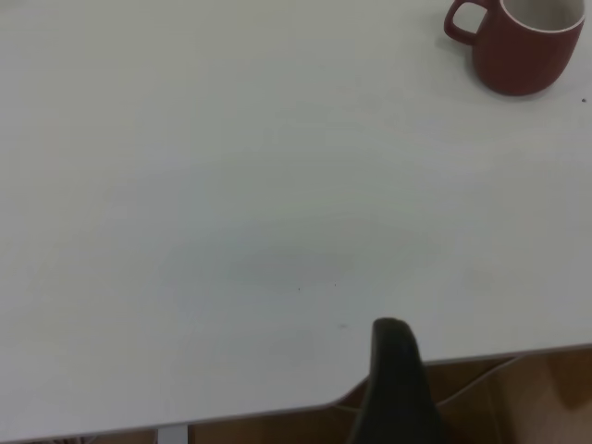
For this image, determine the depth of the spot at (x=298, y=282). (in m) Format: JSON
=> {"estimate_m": 0.494}
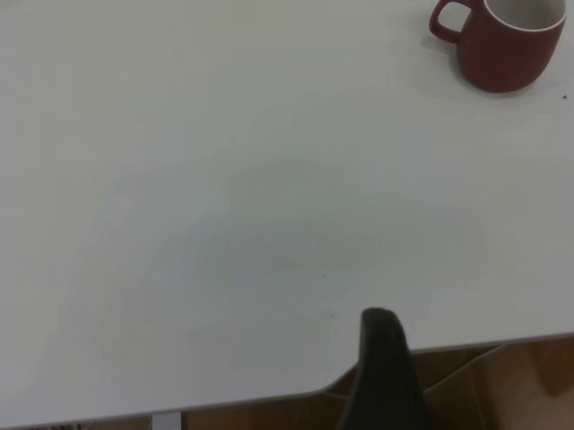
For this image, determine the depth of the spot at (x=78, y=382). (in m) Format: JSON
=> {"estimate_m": 0.452}
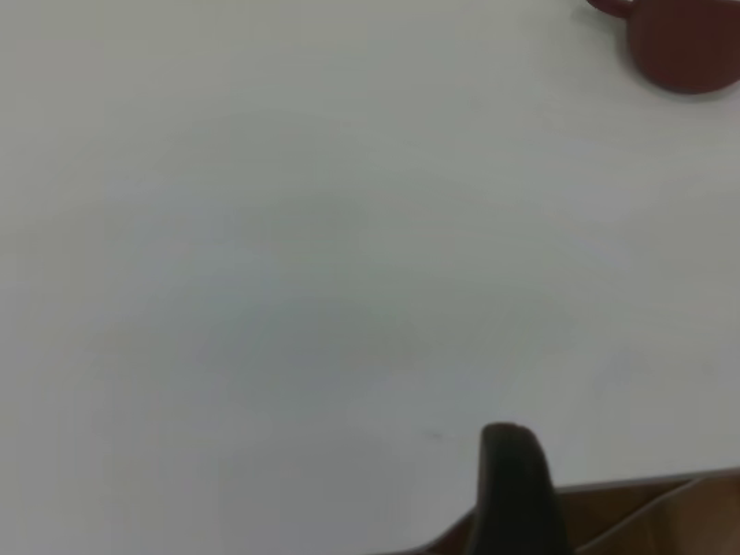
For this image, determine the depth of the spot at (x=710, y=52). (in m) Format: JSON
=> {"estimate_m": 0.549}
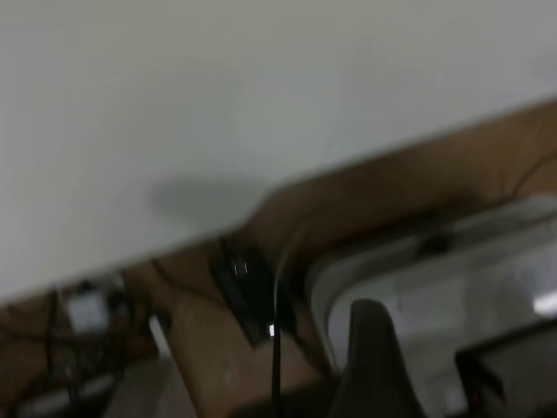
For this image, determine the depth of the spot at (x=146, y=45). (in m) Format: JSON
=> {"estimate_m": 0.436}
